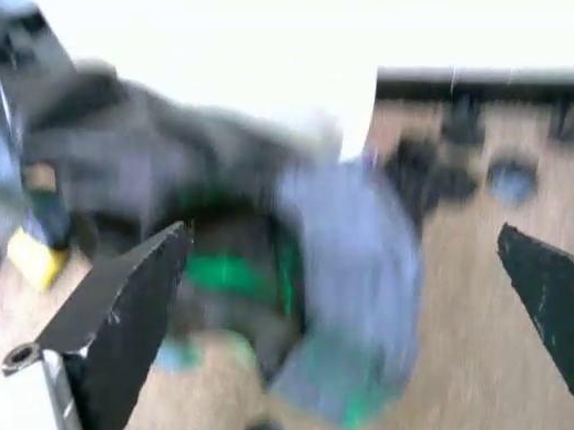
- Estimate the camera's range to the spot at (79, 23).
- 743 mm
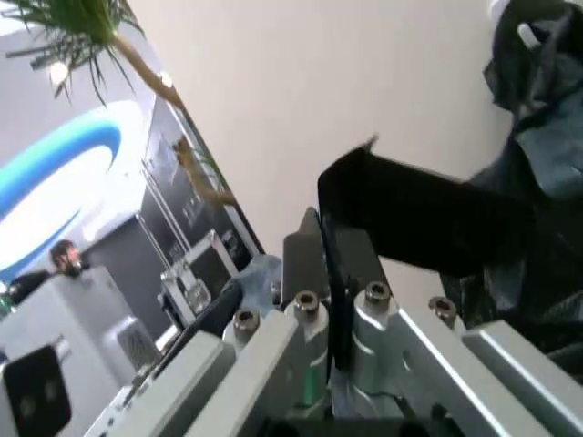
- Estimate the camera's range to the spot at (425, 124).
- 367 mm
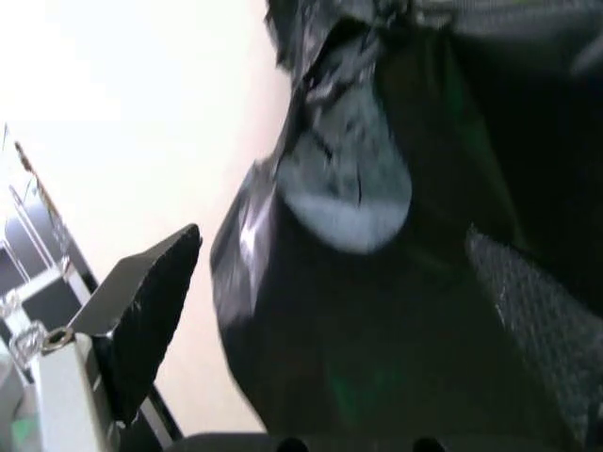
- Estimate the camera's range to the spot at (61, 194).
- 568 mm
